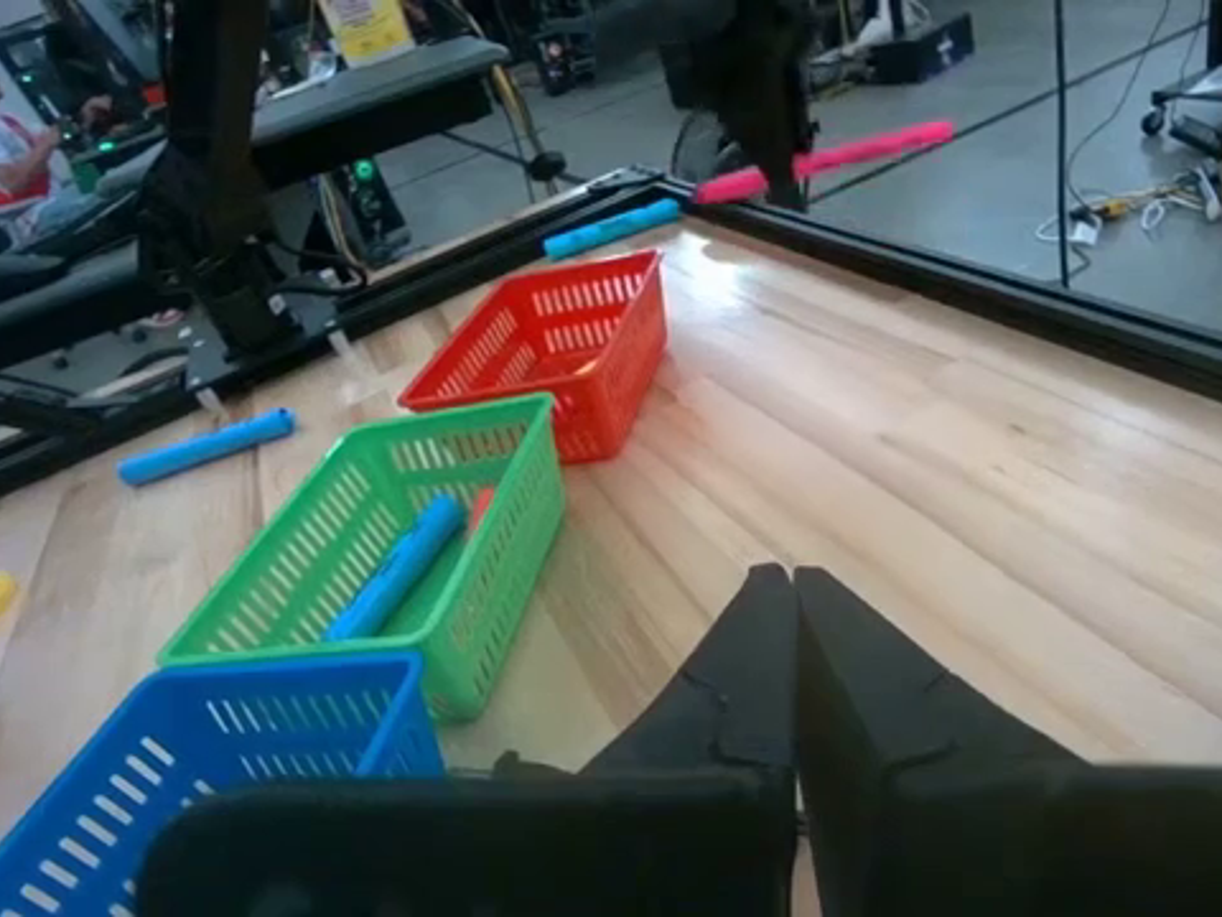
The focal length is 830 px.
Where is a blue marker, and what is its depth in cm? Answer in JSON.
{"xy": [161, 462], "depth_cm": 55.6}
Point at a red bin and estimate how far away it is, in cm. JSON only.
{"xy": [561, 334], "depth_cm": 53.4}
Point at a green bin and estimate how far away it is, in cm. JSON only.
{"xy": [408, 459], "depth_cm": 40.8}
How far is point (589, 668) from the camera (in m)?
0.313
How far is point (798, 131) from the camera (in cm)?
41.3
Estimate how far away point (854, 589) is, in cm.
31.1
